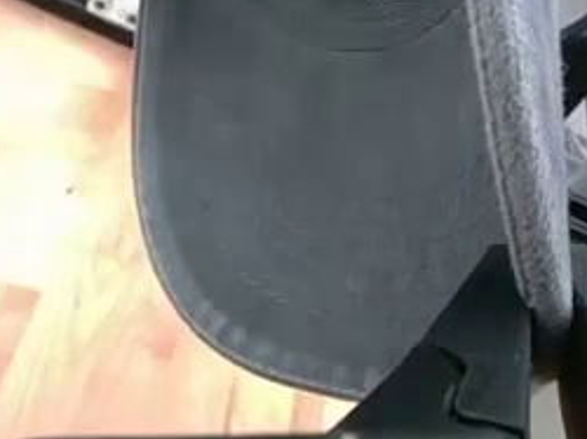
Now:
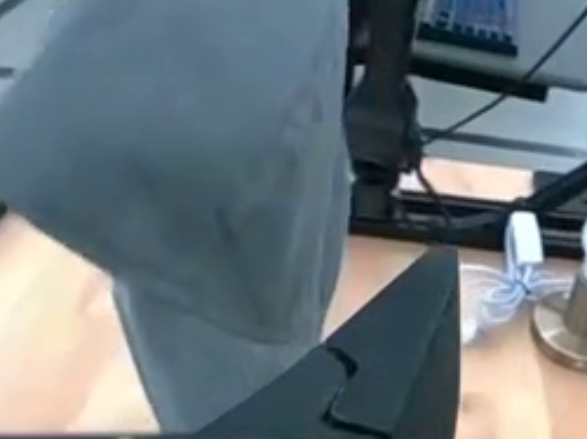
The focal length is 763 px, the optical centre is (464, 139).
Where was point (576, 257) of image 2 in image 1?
hidden
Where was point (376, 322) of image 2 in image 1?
on the gripper
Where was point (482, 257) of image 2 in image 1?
hidden
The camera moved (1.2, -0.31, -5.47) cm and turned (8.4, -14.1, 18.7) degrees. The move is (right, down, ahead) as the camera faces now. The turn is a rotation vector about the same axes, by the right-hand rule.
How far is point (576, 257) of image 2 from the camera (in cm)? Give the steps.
Match in image 1: hidden, so can't triangulate
Depth by eye: about 85.5 cm
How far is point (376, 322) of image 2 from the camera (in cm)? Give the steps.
Match in image 1: it moves with the camera, so can't triangulate
Depth by eye: about 7.9 cm
